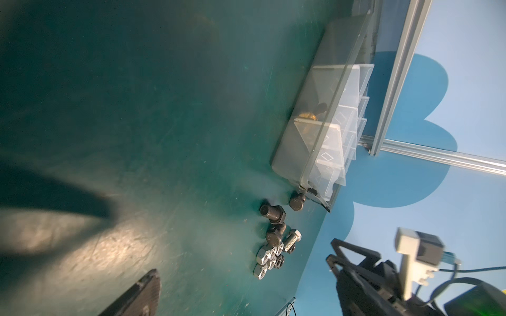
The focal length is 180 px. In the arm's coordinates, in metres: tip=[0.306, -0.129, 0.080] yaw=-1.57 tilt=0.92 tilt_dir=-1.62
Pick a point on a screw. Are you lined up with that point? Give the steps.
Screw: at (296, 236)
Where the gripper would land if it went straight down: (180, 211)
Offset right in the picture ~ 0.212 m
Offset up in the picture ~ -0.207 m
Picture right, in the arm's axes = (cos(yaw), sin(yaw)) = (cos(-1.57), sin(-1.57)) = (0.001, -1.000)
Picture up, in the arm's axes = (-sin(yaw), cos(yaw)) = (1.000, 0.001)
Move = offset right * picture right + offset up * picture up = 0.212 * (0.001, -1.000) + (-0.207) * (1.000, 0.001) = (-0.207, -0.212) m
Goal = tip + move = (0.306, -0.129) + (-0.207, -0.212) = (0.099, -0.341) m
Distance to move = sqrt((-0.207)**2 + (-0.212)**2) = 0.296 m
Lined up (within 0.02 m)? 0.296 >= 0.02, so no
